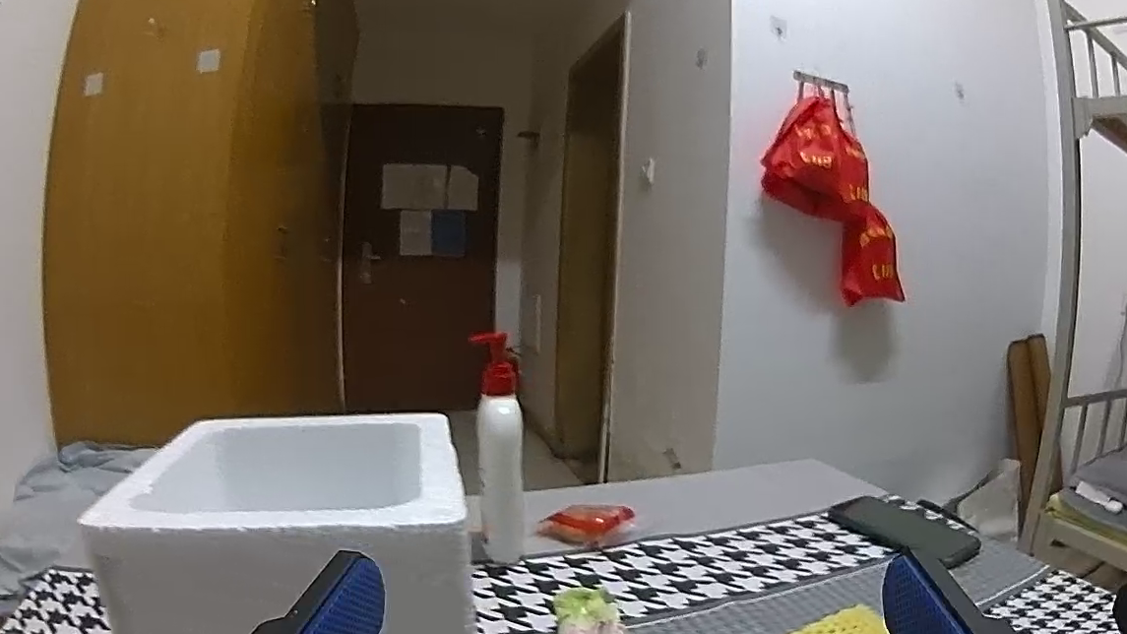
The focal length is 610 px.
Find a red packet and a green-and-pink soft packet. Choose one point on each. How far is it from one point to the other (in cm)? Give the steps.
Red packet: pixel (589, 522), depth ≈ 56.0 cm
Green-and-pink soft packet: pixel (591, 633), depth ≈ 36.6 cm
Gap across the image ≈ 3.2 cm
Depth gap = 56.0 - 36.6 = 19.4 cm
Total distance = √(gap across the image² + depth gap²) = √(3.2² + 19.4²) = 19.7 cm
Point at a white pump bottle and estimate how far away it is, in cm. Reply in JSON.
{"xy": [500, 471], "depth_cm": 49.4}
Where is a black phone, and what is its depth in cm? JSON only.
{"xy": [908, 530], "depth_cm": 56.5}
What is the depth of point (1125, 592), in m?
0.125
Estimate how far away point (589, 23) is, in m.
2.594
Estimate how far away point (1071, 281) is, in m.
1.183
